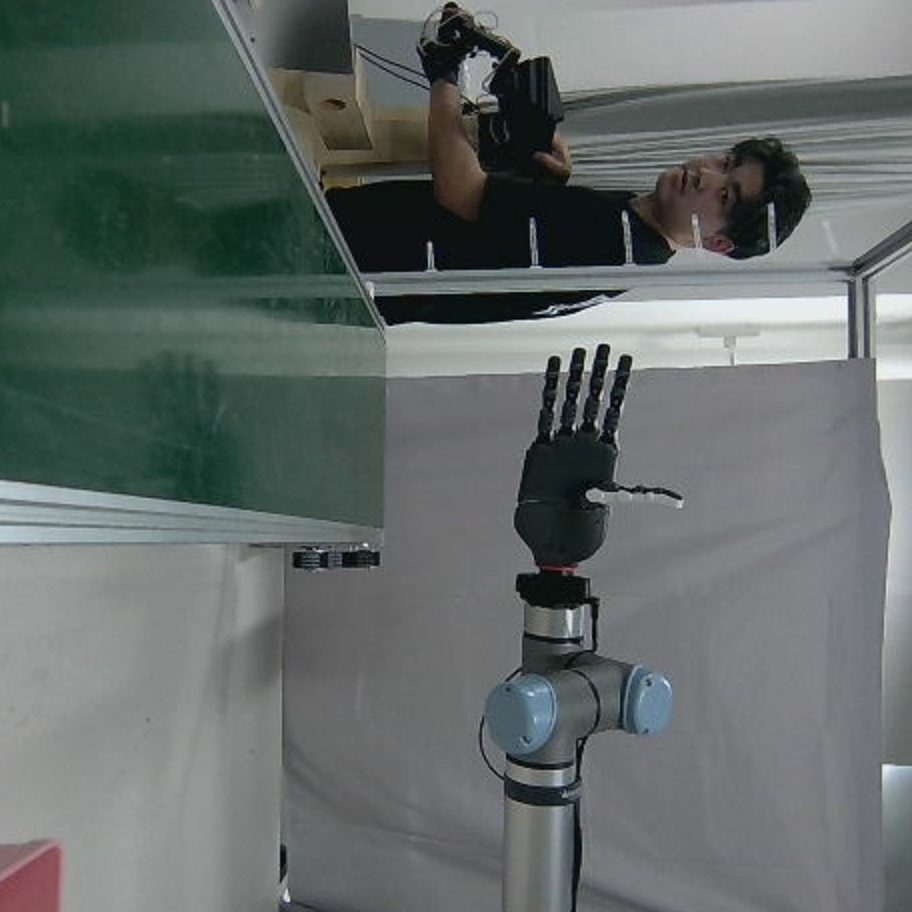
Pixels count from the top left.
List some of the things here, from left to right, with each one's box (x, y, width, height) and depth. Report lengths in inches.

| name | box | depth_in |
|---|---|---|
| black plastic part | [292, 548, 88, 24] | 46.4 |
| black plastic part | [504, 778, 78, 30] | 38.1 |
| black plastic part | [514, 500, 96, 68] | 43.3 |
| black plastic part | [516, 572, 78, 36] | 42.9 |

